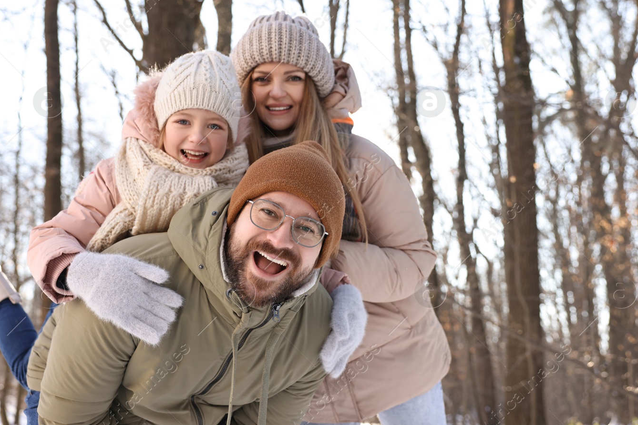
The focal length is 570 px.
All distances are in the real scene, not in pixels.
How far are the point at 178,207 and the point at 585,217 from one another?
11269mm

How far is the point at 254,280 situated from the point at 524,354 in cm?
661

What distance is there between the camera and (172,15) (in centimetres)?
408

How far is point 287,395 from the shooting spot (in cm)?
209

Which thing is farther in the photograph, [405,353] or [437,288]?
[437,288]

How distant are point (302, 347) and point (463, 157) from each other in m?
7.82

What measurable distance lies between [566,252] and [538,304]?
24.2ft

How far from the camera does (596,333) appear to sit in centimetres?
844

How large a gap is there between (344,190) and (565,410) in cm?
2268

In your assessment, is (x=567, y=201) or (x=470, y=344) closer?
(x=470, y=344)

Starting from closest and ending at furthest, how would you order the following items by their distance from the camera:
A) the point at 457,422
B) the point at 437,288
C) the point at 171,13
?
the point at 171,13
the point at 437,288
the point at 457,422

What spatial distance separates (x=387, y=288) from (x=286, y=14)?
4.44 feet

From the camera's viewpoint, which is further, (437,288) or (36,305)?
(36,305)

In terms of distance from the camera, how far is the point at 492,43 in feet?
28.1

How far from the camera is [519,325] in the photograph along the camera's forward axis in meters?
7.69

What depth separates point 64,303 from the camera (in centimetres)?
188

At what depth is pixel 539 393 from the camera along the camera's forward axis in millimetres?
7459

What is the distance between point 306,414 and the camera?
249cm

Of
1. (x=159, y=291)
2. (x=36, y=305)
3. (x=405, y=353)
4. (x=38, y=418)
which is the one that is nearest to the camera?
(x=159, y=291)

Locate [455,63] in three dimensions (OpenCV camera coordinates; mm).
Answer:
(2097, -2287, 8699)

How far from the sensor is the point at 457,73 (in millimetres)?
8741

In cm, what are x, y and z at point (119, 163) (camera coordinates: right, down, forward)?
(-79, -20, 229)

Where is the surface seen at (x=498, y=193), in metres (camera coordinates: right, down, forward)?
(3.31, -0.36, 10.51)
